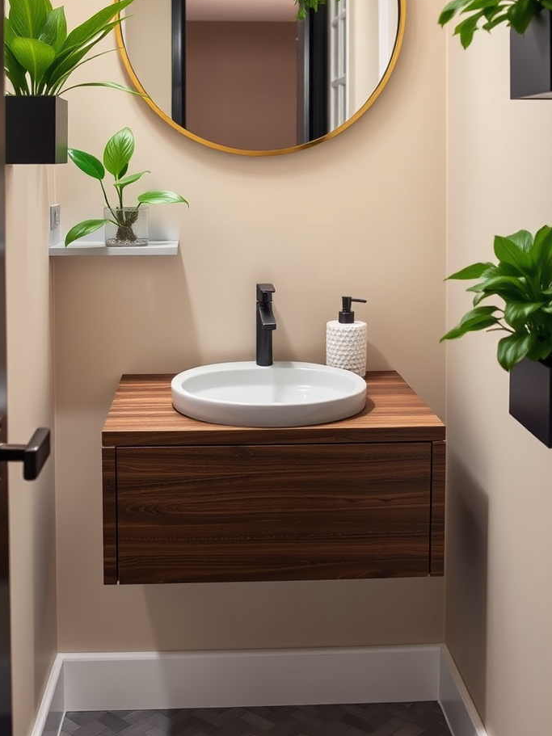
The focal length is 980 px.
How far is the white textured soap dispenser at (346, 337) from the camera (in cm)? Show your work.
Opposite edges: (346, 296), (346, 370)
True size ≈ 17.1 cm
Apparent size = 370 - 296 = 74 px
Distance from the camera = focal length * true size / apparent size = 980 * 17.1 / 74 = 226.5 cm
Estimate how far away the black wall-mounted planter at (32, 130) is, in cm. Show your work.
Opposite edges: (36, 96), (36, 164)
True size ≈ 11.3 cm
Apparent size = 164 - 96 = 68 px
Distance from the camera = focal length * true size / apparent size = 980 * 11.3 / 68 = 162.9 cm
